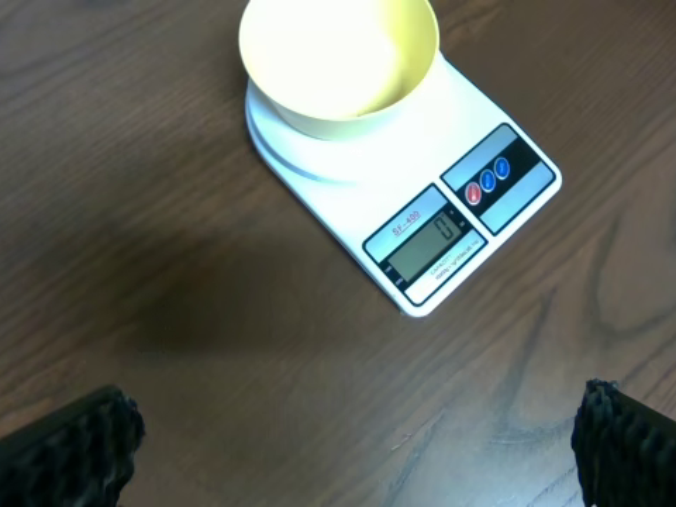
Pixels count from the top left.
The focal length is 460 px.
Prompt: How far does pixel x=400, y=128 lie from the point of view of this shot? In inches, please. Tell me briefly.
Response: Its depth is about 12 inches.

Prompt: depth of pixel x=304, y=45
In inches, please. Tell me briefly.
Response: 12 inches from the camera.

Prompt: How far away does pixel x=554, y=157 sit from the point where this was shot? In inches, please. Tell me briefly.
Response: 13 inches, roughly.

